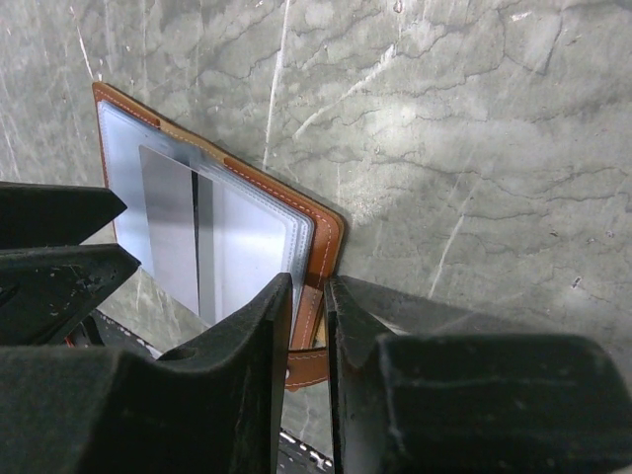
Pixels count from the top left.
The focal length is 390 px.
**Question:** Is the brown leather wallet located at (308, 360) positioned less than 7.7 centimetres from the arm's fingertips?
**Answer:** Yes

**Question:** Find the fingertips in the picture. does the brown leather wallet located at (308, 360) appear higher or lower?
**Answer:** Lower

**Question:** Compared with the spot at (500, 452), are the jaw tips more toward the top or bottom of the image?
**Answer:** Top

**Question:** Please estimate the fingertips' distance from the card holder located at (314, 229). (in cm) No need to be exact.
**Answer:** 2 centimetres

